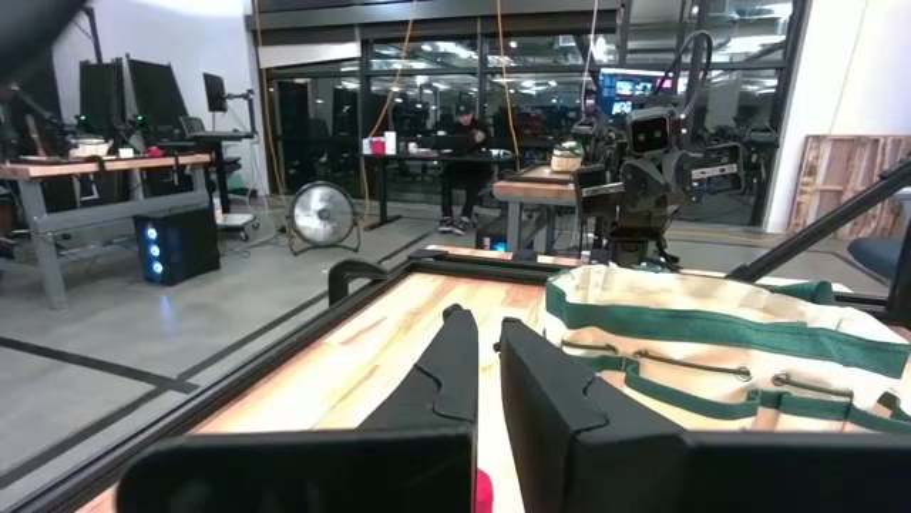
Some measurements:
Relative to the camera, the bag near column 738, row 356 sits at a depth of 260 millimeters.
Horizontally, the bag near column 738, row 356 is offset from the gripper to the right.
To line the gripper up with the bag near column 738, row 356 in its own frame, it must move 84 millimeters down.
